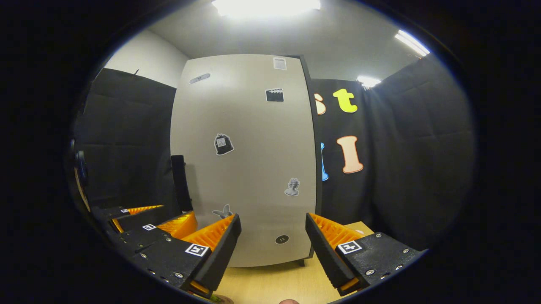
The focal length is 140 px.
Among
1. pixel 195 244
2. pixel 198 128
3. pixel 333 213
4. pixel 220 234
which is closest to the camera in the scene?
pixel 195 244

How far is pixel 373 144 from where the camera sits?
0.883 m

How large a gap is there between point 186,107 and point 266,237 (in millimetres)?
306

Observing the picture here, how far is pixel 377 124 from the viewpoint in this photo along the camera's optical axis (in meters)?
0.871

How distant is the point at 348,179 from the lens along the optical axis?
0.841 metres

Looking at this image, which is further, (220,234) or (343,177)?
(343,177)

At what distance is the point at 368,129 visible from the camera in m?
0.944

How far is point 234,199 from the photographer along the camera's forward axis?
206 mm

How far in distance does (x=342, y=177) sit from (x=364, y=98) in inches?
39.85

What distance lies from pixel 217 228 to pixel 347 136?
1.106 m

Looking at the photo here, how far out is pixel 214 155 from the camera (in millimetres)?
202

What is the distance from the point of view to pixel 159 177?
48.5 centimetres

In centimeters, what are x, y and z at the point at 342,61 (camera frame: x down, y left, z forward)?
(-131.5, -87.8, 110.4)

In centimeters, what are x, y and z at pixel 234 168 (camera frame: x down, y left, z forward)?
(2.4, 5.7, 20.9)

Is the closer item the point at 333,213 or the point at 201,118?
the point at 201,118

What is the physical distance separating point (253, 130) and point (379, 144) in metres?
1.087

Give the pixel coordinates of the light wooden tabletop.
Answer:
[274, 285]

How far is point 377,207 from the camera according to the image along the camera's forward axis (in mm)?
708
